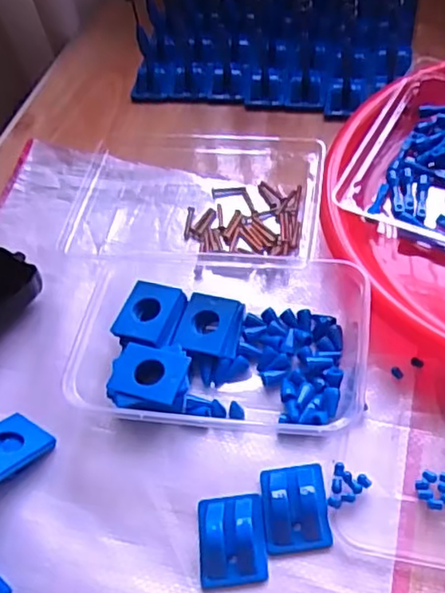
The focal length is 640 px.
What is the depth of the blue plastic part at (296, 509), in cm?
33.5
